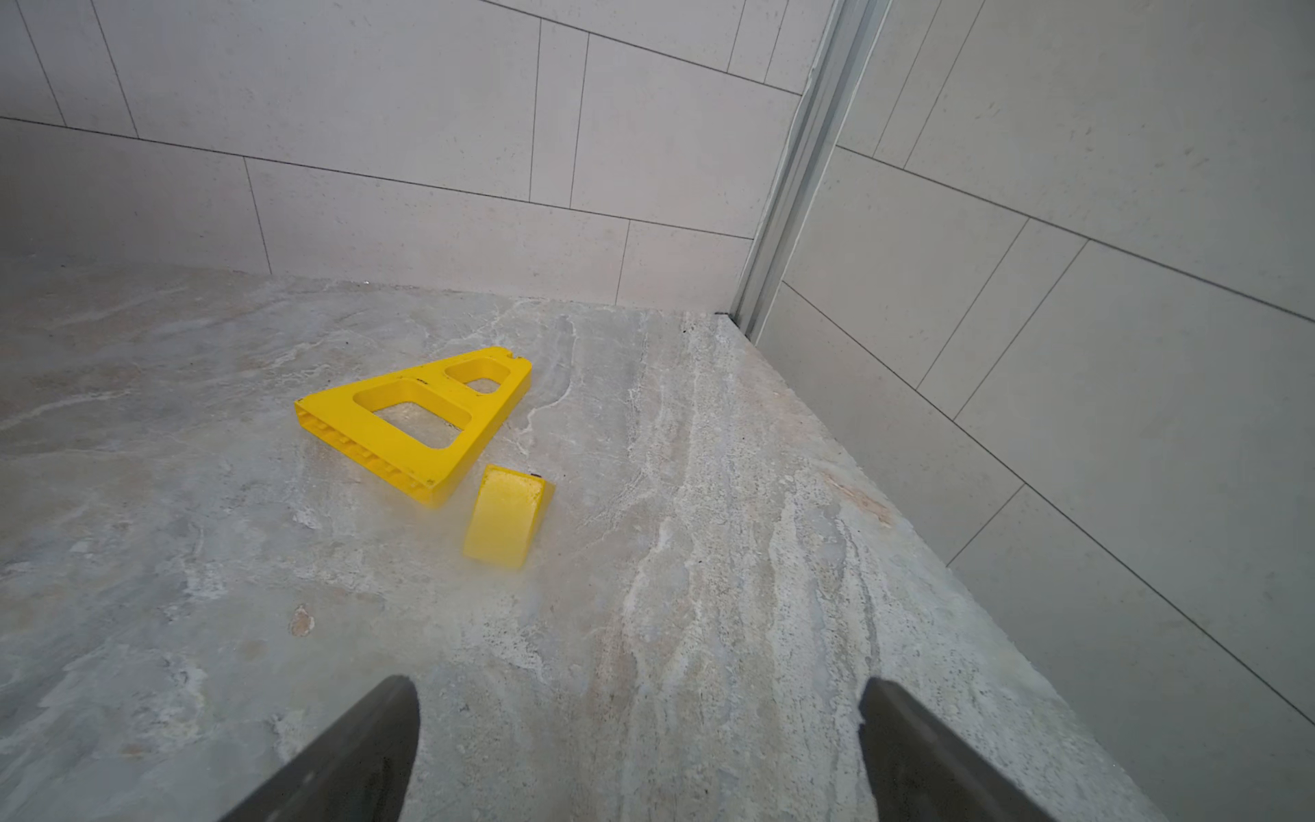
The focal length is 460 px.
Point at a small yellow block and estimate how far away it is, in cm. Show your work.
Location: (514, 498)
Edges: (474, 508), (538, 526)
Size in pixels = sqrt((538 - 474)^2 + (526 - 508)^2) = 66 px
Real size: about 3.2 cm
Distance = focal length * real size / size in pixels = 460 * 3.2 / 66 = 22.3 cm
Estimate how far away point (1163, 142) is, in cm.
23.0
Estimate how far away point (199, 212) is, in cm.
35.2
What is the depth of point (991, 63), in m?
0.30
